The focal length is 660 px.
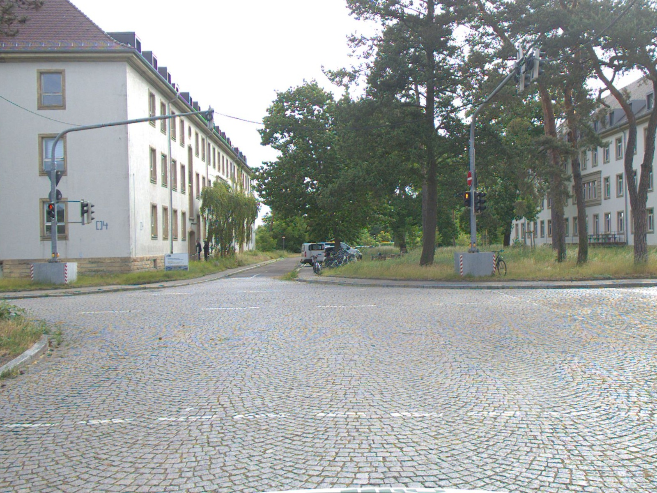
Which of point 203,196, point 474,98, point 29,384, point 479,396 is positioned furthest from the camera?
point 203,196

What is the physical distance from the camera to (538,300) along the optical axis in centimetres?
1712

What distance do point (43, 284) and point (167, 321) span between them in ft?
52.1

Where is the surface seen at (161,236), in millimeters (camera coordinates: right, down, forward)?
(-11136, -604, 44713)

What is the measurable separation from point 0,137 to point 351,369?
117ft

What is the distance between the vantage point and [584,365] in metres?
8.33

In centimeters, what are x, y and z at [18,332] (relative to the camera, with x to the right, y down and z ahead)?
(-497, 131, 1089)

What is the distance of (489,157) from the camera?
34841 mm

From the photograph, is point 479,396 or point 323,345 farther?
point 323,345

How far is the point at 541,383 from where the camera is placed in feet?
23.9

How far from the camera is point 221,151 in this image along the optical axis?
72.0 meters

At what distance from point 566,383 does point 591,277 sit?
1902cm

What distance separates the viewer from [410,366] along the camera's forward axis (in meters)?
8.43

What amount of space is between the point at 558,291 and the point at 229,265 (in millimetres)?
34010

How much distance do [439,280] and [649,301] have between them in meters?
10.8

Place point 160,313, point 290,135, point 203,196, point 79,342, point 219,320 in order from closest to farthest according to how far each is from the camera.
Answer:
point 79,342 < point 219,320 < point 160,313 < point 290,135 < point 203,196

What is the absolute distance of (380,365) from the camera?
847cm

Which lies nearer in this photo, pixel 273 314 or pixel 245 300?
pixel 273 314

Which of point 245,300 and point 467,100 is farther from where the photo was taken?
point 467,100

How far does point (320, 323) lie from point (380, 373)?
526 cm

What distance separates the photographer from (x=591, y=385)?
7.12 meters

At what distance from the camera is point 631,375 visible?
7560 mm

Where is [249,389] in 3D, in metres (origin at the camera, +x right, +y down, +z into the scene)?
(-0.86, 1.49, 7.30)
